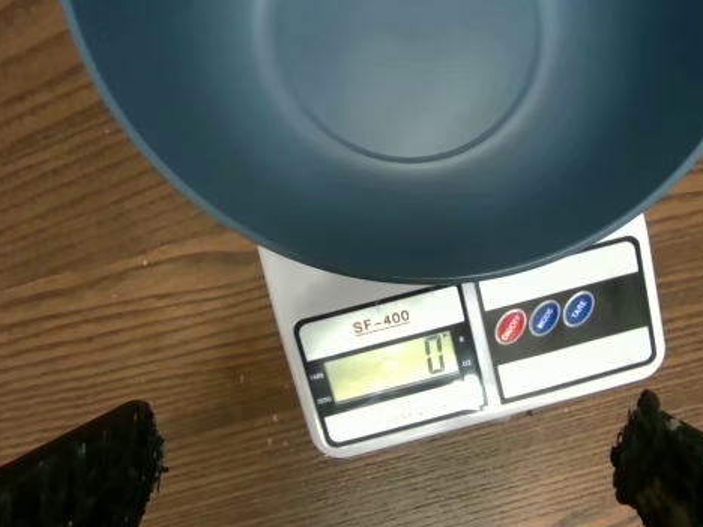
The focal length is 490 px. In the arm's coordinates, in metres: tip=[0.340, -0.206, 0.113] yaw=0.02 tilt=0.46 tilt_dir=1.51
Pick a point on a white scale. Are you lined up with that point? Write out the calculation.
White scale: at (422, 361)
Going straight down, the gripper lands at: (386, 343)
Error right in the image ≈ 0.014 m
Error up in the image ≈ -0.007 m
Image right, in the arm's axes = (cos(yaw), sin(yaw)) = (cos(0.02), sin(0.02)) = (1.000, 0.020)
Image up, in the arm's axes = (-sin(yaw), cos(yaw)) = (-0.020, 1.000)
Move = error right * image right + error up * image up = 0.014 * (1.000, 0.020) + (-0.007) * (-0.020, 1.000) = (0.014, -0.007) m
Target = tip + move = (0.340, -0.206) + (0.014, -0.007) = (0.354, -0.213) m
Distance to move = sqrt(0.014^2 + (-0.007)^2) = 0.016 m
Lined up (within 0.02 m)? 0.016 < 0.02, so yes
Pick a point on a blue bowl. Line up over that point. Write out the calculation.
Blue bowl: at (422, 131)
Going straight down, the gripper lands at: (386, 343)
Error right in the image ≈ 0.012 m
Error up in the image ≈ 0.081 m
Image right, in the arm's axes = (cos(yaw), sin(yaw)) = (cos(0.02), sin(0.02)) = (1.000, 0.020)
Image up, in the arm's axes = (-sin(yaw), cos(yaw)) = (-0.020, 1.000)
Move = error right * image right + error up * image up = 0.012 * (1.000, 0.020) + 0.081 * (-0.020, 1.000) = (0.010, 0.081) m
Target = tip + move = (0.340, -0.206) + (0.010, 0.081) = (0.350, -0.125) m
Distance to move = sqrt(0.010^2 + 0.081^2) = 0.082 m
Lined up to begin with (within 0.02 m)? 0.082 >= 0.02, so no
